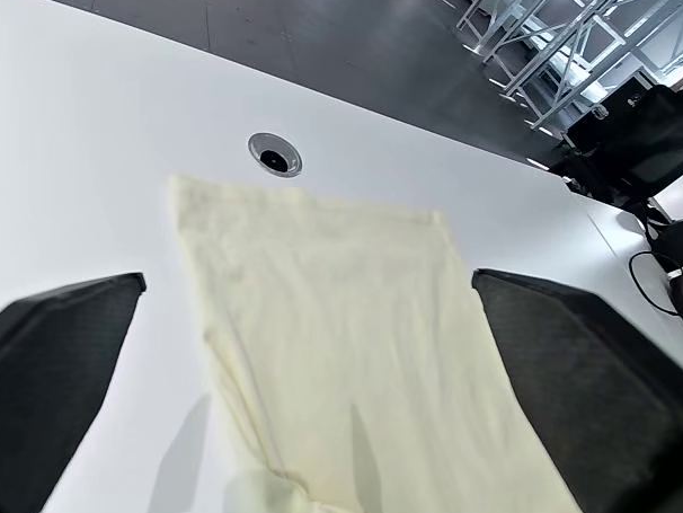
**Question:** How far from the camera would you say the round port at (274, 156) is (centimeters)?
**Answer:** about 35.2 centimeters

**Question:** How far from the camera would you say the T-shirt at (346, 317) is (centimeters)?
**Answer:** about 29.2 centimeters

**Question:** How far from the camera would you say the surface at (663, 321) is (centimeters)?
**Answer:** about 65.2 centimeters

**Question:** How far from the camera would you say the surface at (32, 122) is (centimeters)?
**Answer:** about 24.2 centimeters

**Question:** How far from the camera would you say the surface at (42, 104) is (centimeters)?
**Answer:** about 25.4 centimeters

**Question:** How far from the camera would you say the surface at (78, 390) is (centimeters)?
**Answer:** about 6.9 centimeters

